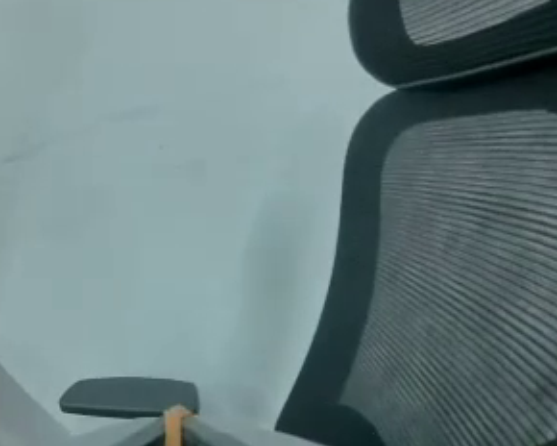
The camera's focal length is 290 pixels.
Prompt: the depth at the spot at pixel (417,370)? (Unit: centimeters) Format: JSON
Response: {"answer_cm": 22.4}

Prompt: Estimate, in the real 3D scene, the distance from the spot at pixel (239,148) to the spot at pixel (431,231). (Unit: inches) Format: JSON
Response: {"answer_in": 12.0}

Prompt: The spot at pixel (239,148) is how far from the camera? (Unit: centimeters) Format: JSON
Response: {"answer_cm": 46.1}

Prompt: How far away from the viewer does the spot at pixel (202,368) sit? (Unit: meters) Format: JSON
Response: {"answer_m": 0.502}

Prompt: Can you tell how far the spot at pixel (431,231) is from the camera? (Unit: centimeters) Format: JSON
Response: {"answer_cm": 25.6}

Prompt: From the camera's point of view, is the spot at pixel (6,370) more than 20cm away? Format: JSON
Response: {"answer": true}

